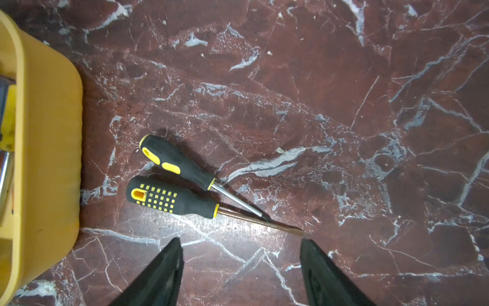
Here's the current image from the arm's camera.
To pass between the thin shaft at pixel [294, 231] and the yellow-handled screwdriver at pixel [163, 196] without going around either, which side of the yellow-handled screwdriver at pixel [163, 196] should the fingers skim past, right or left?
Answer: right
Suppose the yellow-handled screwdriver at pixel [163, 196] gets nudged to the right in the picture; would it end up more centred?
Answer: yes
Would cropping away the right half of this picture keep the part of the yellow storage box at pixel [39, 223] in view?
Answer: yes
